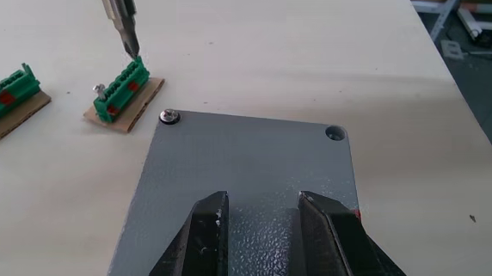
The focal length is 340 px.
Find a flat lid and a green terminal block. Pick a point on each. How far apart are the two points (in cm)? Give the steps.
Flat lid: at (249, 155), depth ~ 11.9 cm
Green terminal block: at (124, 93), depth ~ 19.9 cm
Gap across the image ~ 8.1 cm
Depth gap = 19.9 - 11.9 = 8.0 cm
Distance = sqrt(gap across the image**2 + depth gap**2) = sqrt(8.1**2 + 8.0**2) = 11.4 cm
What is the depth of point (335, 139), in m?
0.128
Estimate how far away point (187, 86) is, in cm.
22.5
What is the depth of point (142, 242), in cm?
9.7
